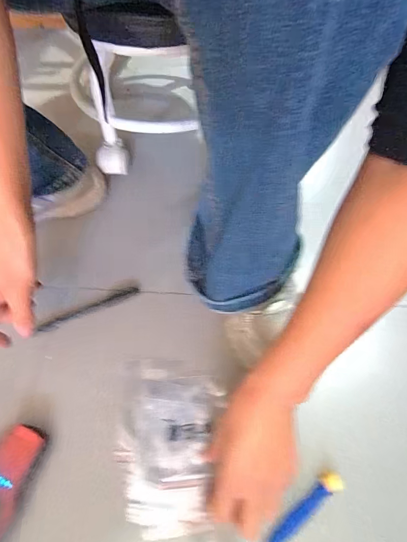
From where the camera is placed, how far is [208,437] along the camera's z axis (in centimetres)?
34.7

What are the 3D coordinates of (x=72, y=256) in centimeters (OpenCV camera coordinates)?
(-19.0, -2.2, 46.3)

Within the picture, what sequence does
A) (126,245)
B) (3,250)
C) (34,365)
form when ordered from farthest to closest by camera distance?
(126,245), (34,365), (3,250)

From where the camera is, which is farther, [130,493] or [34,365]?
[34,365]

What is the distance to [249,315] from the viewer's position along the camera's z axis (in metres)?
0.364

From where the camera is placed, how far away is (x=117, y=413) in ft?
1.212

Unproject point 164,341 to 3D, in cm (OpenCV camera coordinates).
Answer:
(-5.0, 8.8, 41.2)

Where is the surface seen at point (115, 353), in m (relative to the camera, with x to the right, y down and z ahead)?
(-0.109, 0.101, 0.407)

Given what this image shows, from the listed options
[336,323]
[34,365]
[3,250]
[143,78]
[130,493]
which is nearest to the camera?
[336,323]

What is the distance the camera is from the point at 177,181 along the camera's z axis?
1.772 feet

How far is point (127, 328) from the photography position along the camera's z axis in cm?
42.2

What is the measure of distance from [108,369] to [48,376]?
0.070 meters

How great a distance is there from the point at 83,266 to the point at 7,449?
22.9 centimetres

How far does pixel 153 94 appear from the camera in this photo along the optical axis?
26.81 inches

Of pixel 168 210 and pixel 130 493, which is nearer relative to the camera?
pixel 130 493

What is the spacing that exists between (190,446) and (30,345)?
0.738 ft

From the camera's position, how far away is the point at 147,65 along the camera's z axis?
2.174 ft

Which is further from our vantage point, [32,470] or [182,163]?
[182,163]

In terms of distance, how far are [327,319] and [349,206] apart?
8.4cm

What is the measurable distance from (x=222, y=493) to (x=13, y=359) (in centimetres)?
27.6

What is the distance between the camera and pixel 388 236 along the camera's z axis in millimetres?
201

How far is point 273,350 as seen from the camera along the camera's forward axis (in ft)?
0.909

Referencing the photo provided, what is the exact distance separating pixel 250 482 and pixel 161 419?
0.395ft
